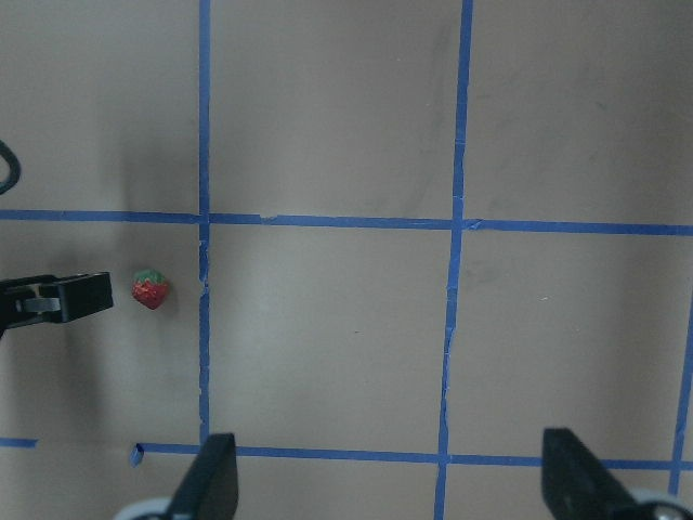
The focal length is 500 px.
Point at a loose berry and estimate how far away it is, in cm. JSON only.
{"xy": [152, 288], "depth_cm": 46.5}
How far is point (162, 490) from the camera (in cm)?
52.1
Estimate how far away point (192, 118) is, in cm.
47.2
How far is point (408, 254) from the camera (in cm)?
48.3
